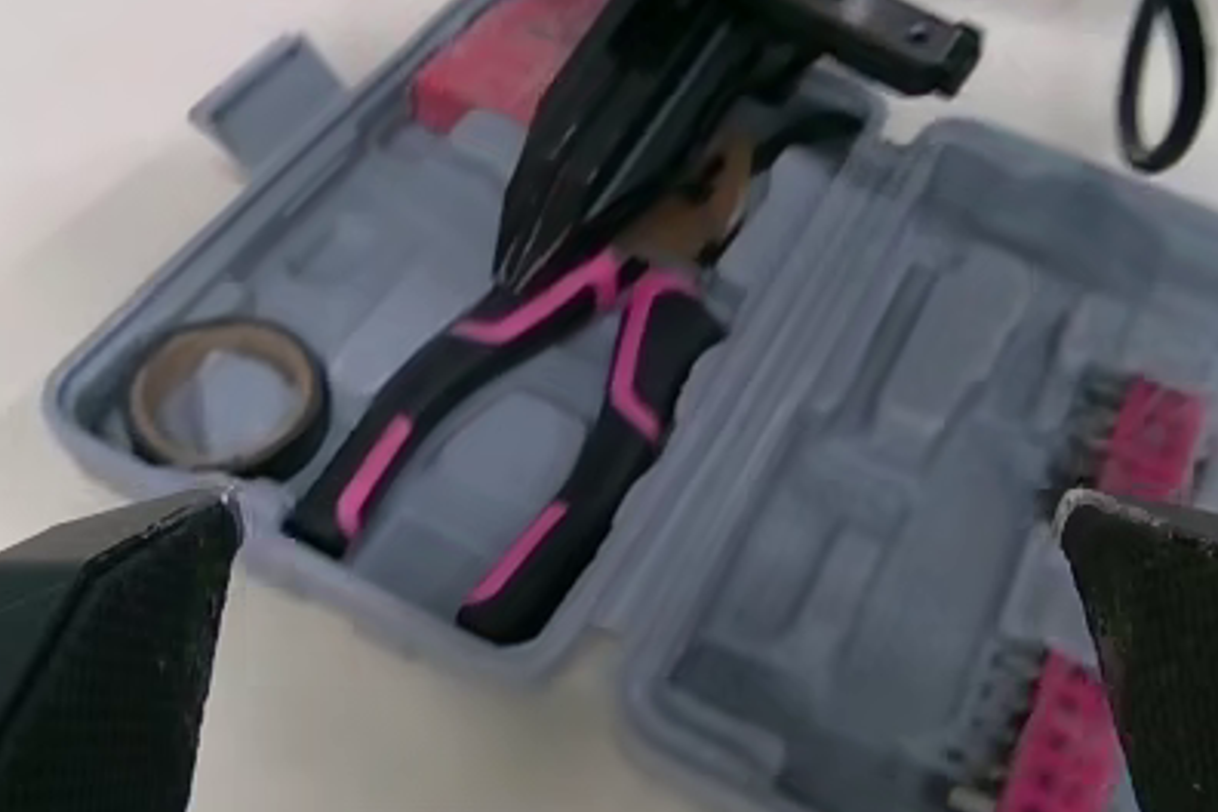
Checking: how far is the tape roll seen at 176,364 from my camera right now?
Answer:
Its depth is about 259mm.
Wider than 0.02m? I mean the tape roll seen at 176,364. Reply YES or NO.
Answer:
YES
